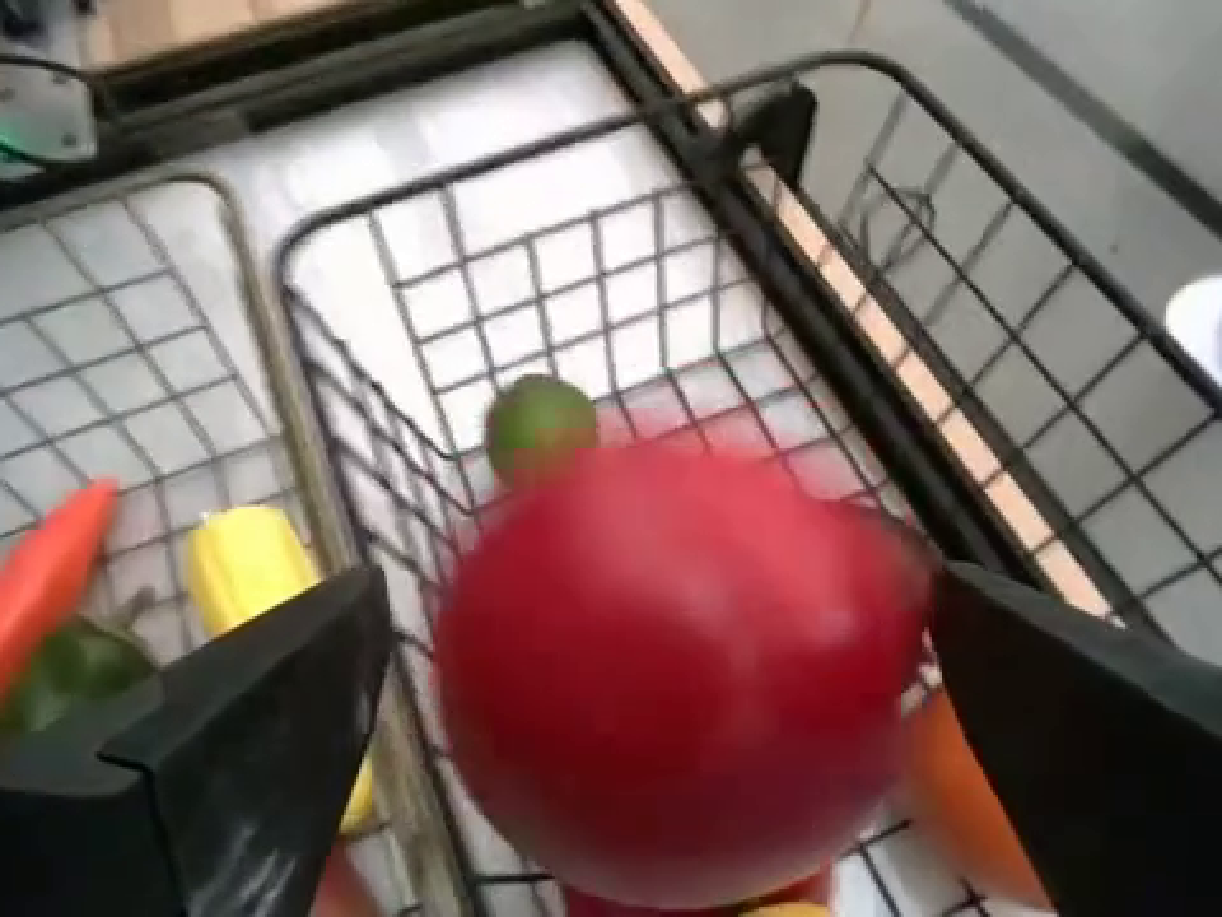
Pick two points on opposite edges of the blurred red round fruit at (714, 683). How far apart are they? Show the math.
Actual size ≈ 5.3 cm
Edge pixels: (436, 628), (900, 721)
Size in the image = √((900 − 436)² + (721 − 628)²) = 473 px
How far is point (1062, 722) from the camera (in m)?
0.081
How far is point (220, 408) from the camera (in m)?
0.400
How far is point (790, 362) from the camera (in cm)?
39.6
